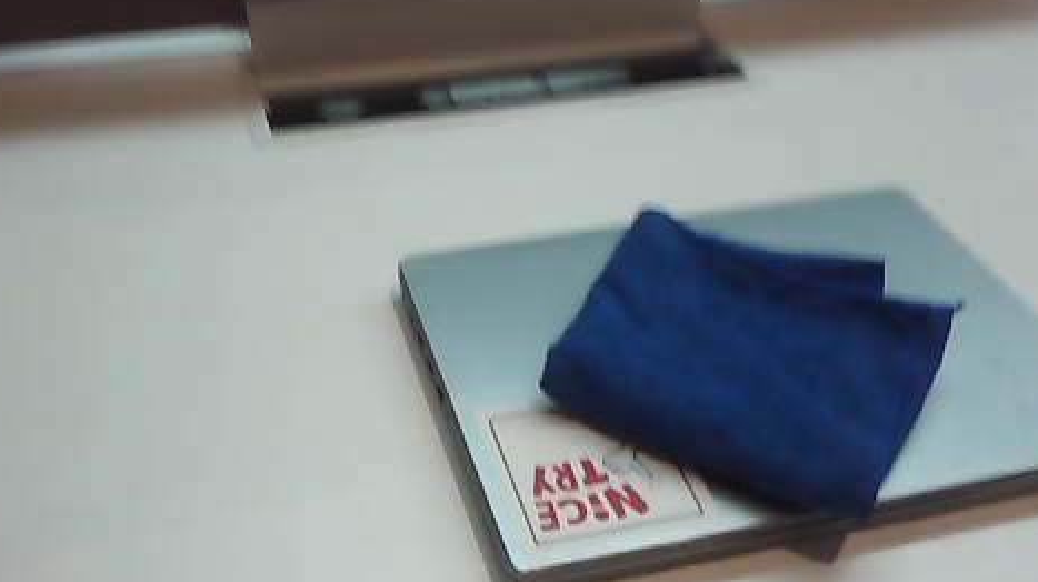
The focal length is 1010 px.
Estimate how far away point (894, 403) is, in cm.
46.6
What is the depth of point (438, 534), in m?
0.450
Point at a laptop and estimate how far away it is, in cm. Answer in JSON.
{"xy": [1030, 363], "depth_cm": 51.2}
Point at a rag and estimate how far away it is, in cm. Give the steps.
Location: (745, 358)
Opposite edges: (597, 280), (915, 423)
Apparent size = √((915 − 597)² + (423 − 280)²) = 349 px
True size ≈ 16.2 cm
Distance from the camera = focal length × true size ÷ apparent size = 1010 × 16.2 ÷ 349 = 46.9 cm
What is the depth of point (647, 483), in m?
0.448
